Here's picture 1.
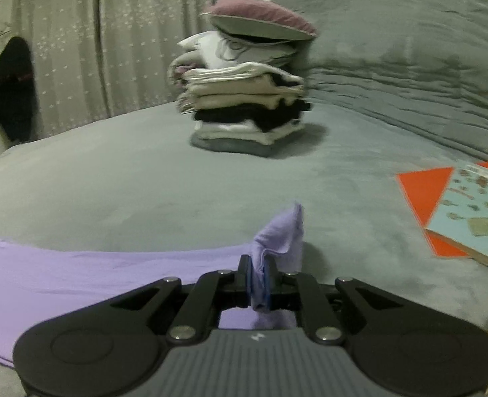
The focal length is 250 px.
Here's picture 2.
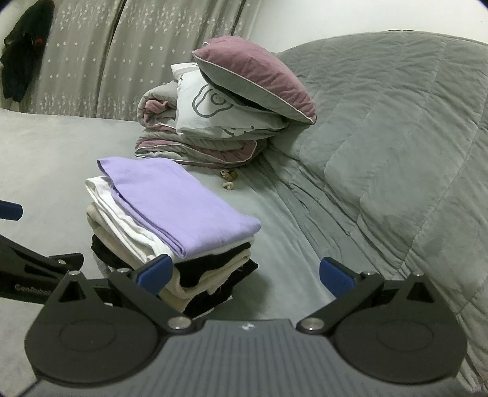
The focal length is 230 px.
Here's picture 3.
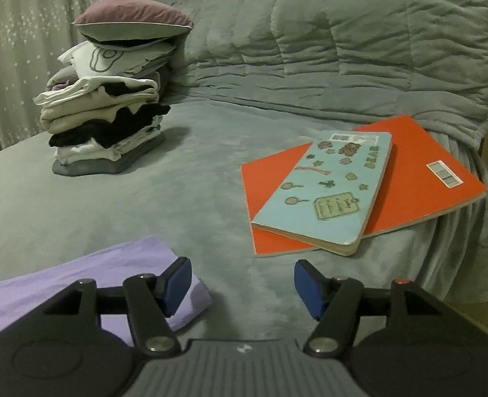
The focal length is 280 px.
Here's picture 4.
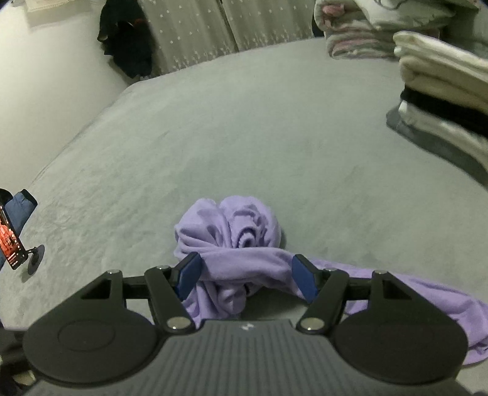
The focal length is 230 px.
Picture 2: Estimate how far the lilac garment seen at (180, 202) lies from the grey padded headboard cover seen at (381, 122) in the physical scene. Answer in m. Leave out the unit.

0.438

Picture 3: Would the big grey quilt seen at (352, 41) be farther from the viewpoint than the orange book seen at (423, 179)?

yes

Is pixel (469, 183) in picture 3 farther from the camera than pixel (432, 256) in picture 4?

yes

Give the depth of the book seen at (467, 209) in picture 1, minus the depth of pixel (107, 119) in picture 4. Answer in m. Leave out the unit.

-0.818

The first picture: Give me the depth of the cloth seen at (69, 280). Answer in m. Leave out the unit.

0.189

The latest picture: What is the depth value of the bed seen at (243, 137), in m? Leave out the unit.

0.395

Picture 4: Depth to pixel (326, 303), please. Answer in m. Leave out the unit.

0.068

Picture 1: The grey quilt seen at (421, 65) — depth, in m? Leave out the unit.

0.372

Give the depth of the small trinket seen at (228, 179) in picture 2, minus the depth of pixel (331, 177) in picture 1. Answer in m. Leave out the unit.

0.432

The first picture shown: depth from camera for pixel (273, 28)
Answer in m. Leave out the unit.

0.748

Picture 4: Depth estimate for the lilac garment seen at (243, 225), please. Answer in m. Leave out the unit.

0.168

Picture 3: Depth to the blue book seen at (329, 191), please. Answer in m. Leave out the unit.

0.231

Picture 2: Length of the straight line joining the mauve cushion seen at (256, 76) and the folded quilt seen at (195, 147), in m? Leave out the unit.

0.348

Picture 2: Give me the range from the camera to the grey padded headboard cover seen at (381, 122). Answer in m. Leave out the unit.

0.414

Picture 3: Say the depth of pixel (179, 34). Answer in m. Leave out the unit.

0.874

